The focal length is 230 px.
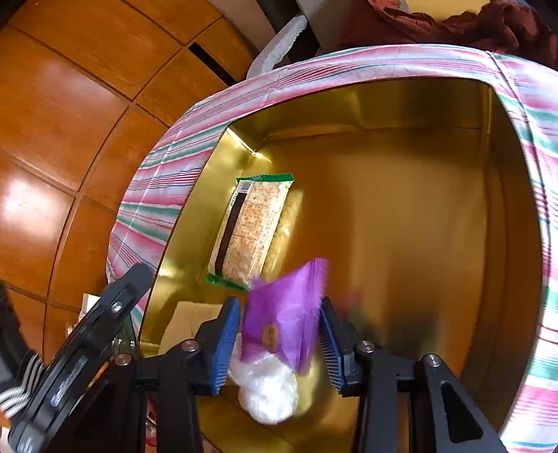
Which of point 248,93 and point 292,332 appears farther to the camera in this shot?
point 248,93

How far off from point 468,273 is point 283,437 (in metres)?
0.17

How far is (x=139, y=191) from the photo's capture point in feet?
1.80

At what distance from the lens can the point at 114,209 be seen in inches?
25.63

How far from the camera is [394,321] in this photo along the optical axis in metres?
0.12

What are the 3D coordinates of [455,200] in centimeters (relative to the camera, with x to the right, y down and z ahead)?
(12.3, -2.1, 12.6)

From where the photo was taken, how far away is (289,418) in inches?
4.91

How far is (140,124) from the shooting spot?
0.68 m

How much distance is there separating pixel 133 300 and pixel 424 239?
192mm

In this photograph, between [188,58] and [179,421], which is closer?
[179,421]

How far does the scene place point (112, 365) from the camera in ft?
0.18

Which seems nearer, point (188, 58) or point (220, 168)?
point (220, 168)

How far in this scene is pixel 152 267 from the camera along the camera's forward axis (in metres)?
0.33

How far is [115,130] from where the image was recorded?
61.2cm

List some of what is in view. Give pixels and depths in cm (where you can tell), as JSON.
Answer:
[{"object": "clear green-edged wrapper", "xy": [249, 227]}, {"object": "white crumpled plastic ball", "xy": [266, 388], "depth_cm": 11.7}, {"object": "yellow sponge", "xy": [188, 317], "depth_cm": 18.0}, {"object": "gold tin", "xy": [408, 104], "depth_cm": 14.6}, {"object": "purple snack packet", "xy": [285, 317], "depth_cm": 9.7}]

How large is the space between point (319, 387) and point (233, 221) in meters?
0.15

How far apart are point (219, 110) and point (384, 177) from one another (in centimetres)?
39.8

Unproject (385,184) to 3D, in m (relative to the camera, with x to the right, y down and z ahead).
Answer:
(0.082, -0.034, 0.163)
